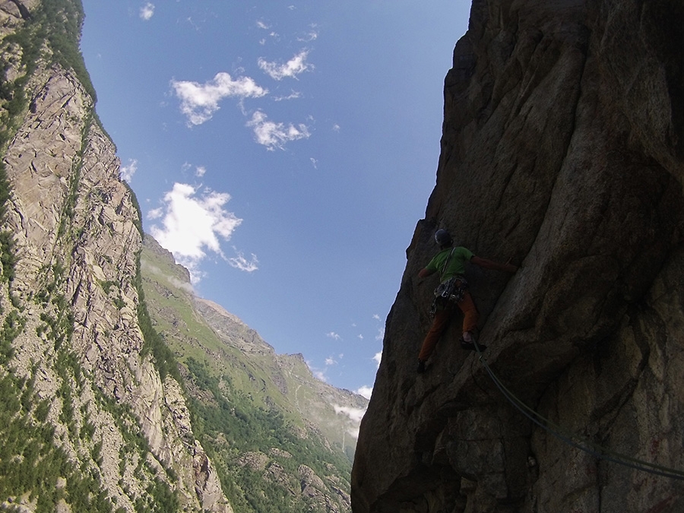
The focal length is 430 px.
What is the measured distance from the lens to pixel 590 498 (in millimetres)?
5676

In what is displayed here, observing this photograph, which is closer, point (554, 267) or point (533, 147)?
point (554, 267)

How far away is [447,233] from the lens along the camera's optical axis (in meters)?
9.70

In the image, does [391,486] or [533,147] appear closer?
[533,147]

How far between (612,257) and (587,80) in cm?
332

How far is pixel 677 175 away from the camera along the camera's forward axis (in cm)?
489

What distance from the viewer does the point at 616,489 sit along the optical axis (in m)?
5.37

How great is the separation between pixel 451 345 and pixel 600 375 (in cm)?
335

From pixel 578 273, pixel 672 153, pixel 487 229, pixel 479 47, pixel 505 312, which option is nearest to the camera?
pixel 672 153

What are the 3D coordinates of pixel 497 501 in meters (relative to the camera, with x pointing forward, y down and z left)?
(7.33, 4.20, -2.66)

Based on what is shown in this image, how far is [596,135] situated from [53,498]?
96.9m

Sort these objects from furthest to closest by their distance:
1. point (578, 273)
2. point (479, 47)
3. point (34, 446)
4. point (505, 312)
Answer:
1. point (34, 446)
2. point (479, 47)
3. point (505, 312)
4. point (578, 273)

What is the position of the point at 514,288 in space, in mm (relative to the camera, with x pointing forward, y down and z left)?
(7566, 564, -3053)

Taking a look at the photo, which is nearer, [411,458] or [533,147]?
[533,147]

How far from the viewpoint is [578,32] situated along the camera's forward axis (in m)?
7.77

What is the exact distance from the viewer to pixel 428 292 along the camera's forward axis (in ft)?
35.3

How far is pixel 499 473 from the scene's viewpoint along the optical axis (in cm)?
734

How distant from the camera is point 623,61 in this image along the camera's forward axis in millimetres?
5391

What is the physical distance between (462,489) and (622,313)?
4.74 m

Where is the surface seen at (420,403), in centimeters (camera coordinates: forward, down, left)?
(958, 330, -176)

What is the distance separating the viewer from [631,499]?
5.06 m

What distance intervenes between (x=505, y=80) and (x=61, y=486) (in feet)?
322

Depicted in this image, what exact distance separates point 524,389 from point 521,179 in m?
3.95
